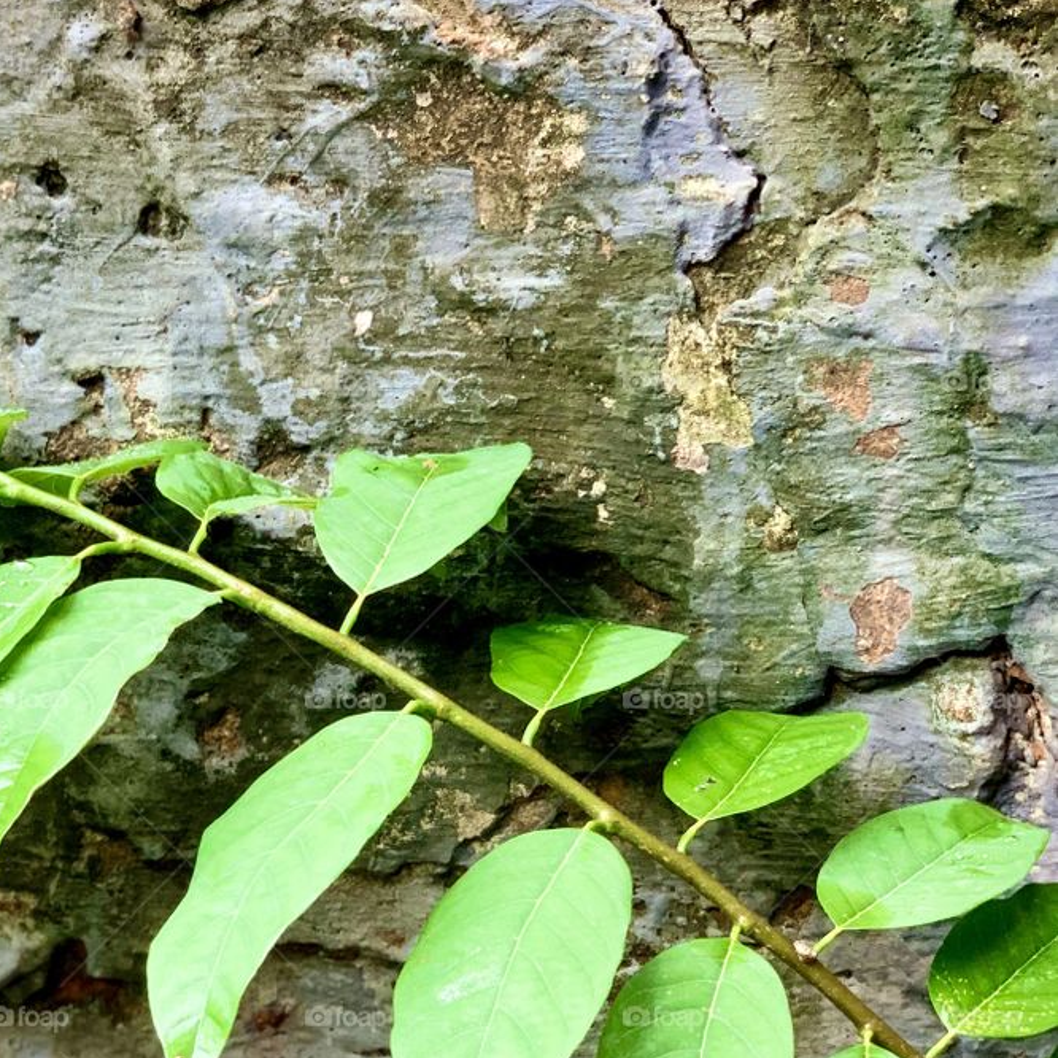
How far off is the green leaf located at (270,876) from whoever took this picture?
Options: 91.9 cm | 44.6 cm | 189.4 cm
44.6 cm
